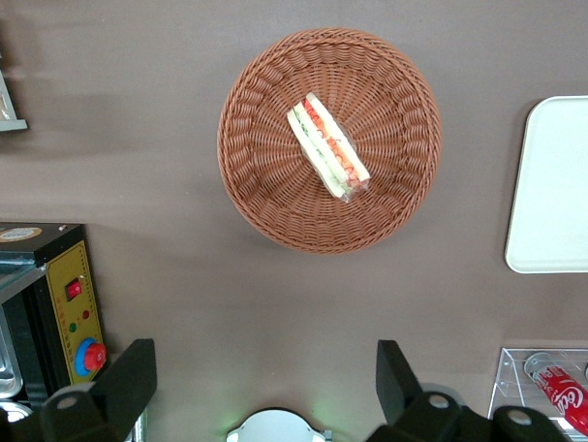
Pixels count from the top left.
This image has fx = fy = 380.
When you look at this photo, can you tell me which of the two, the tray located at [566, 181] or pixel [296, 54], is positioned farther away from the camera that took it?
the tray located at [566, 181]

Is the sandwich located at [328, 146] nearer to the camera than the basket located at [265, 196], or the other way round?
the sandwich

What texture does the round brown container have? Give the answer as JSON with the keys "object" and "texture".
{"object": "round brown basket", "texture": "woven wicker"}

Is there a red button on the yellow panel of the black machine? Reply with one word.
Yes

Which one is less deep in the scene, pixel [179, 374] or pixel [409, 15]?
pixel [409, 15]

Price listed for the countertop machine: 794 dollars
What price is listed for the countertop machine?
794 dollars

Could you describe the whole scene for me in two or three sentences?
A wrapped sandwich sits in a round brown wicker basket on a plain grey-brown surface. A white tray is on the right, with a red drink container in a clear holder below it, and a black machine with a yellow control panel is on the left. Dark gripper fingers reach in from the bottom edge, with a white rounded object between them.

